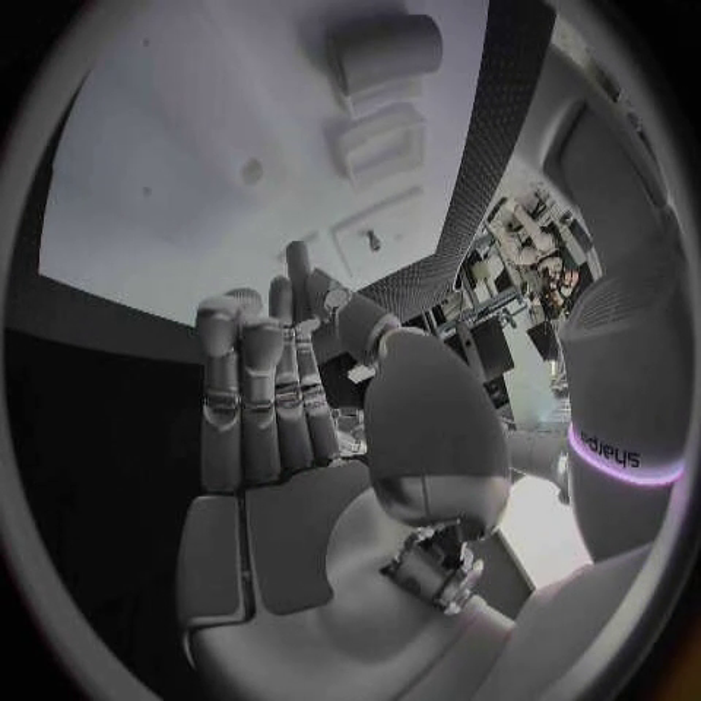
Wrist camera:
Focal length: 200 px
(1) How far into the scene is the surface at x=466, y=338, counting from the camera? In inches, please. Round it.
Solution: 43 inches
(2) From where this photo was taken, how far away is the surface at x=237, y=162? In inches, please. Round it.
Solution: 4 inches
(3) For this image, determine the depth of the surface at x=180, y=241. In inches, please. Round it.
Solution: 5 inches
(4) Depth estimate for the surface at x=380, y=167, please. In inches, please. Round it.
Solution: 6 inches
